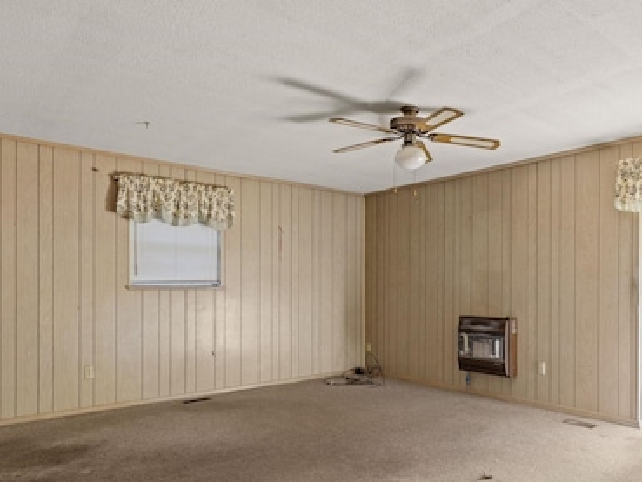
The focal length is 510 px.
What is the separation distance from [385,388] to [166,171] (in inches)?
126

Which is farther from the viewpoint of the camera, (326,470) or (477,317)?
(477,317)

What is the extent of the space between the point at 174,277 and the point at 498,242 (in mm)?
3318

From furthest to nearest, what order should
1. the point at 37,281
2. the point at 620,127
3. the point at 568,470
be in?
1. the point at 37,281
2. the point at 620,127
3. the point at 568,470

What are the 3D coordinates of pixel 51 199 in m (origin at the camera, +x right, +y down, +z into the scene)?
(-2.28, -0.33, 4.97)

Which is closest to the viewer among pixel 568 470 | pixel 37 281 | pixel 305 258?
pixel 568 470

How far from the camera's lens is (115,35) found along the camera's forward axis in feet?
9.24

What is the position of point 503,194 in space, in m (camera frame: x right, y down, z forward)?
(1.86, -0.47, 4.98)

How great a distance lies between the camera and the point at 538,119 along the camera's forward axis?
141 inches

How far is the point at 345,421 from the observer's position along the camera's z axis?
419cm

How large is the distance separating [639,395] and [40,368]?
16.6ft

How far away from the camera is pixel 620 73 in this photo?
279 centimetres

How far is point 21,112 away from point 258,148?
1.67 m

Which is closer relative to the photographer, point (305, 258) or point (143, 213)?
point (143, 213)

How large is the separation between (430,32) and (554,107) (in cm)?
134

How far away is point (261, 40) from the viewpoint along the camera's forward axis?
2747mm

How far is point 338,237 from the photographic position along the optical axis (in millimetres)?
6588

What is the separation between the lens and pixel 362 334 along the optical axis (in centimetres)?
668

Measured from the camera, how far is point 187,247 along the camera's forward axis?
5.62 meters

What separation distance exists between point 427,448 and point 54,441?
8.91 ft

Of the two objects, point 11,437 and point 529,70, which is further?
point 11,437

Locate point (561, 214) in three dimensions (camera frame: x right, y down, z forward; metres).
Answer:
(2.20, -0.24, 4.41)

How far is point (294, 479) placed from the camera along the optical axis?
296 cm
